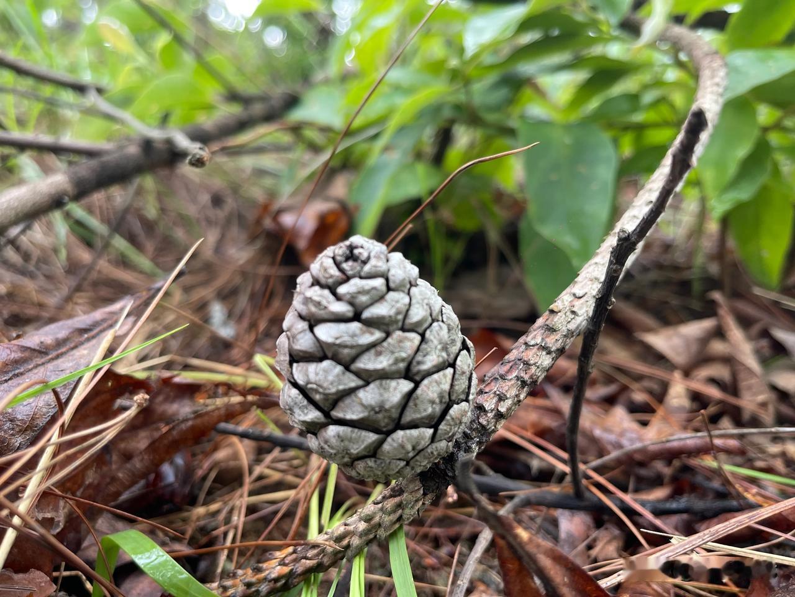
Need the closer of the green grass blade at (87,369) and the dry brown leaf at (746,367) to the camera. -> the green grass blade
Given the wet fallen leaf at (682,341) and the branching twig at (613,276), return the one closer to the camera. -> the branching twig
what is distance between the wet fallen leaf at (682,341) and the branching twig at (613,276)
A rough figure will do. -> 14 cm
